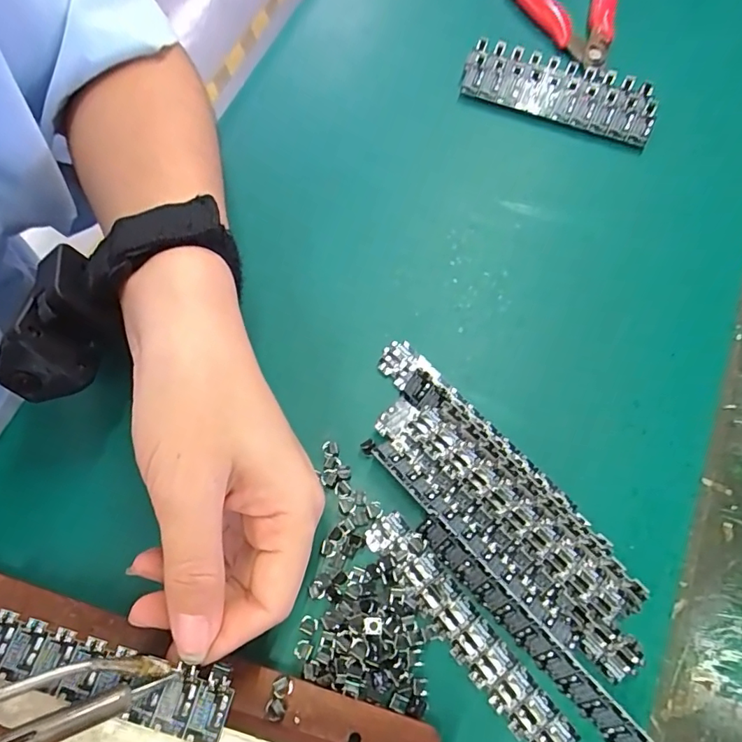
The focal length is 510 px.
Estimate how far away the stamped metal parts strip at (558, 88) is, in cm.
29.7
